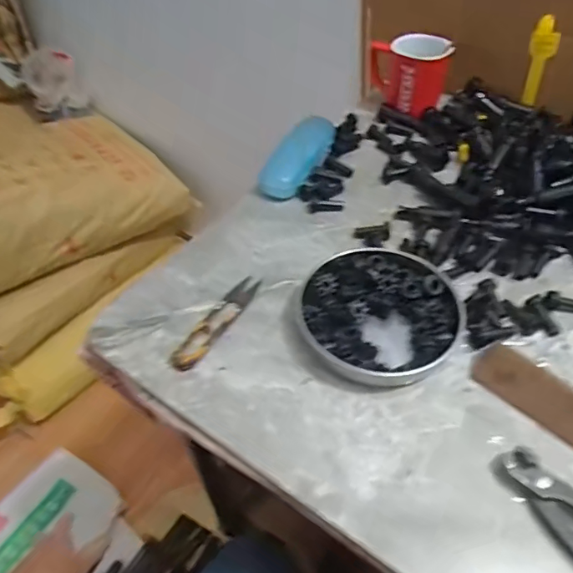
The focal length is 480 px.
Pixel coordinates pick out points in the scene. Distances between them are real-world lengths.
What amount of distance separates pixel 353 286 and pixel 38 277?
0.980m

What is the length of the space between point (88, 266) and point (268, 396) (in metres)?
0.951

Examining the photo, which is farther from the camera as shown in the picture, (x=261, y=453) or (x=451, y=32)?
(x=451, y=32)

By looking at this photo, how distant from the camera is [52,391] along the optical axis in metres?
1.213

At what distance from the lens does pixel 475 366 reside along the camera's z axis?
40.0 centimetres

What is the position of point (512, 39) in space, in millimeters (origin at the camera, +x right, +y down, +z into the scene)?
(421, -460, 902)

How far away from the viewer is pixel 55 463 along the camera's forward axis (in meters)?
1.168

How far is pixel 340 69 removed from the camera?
2.568 feet

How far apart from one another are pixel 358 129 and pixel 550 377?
1.410ft

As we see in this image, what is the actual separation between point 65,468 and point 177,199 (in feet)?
2.340

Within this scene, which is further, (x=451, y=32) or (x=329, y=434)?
(x=451, y=32)

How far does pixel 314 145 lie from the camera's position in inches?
24.09

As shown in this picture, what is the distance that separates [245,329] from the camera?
0.442 metres

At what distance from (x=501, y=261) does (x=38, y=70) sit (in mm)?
1353

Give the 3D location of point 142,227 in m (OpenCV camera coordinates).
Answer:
(-0.371, -0.152, 1.247)

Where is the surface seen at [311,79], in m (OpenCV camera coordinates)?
(0.039, -0.318, 0.743)

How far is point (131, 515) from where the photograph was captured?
111.1cm

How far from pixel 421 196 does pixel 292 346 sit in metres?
0.258

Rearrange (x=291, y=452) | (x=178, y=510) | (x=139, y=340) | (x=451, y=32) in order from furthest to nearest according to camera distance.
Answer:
(x=178, y=510), (x=451, y=32), (x=139, y=340), (x=291, y=452)

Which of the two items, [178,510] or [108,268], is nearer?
[178,510]

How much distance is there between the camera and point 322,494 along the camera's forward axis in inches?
13.50

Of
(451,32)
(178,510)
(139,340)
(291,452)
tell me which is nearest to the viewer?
(291,452)

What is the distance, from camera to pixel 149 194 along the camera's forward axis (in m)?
1.229
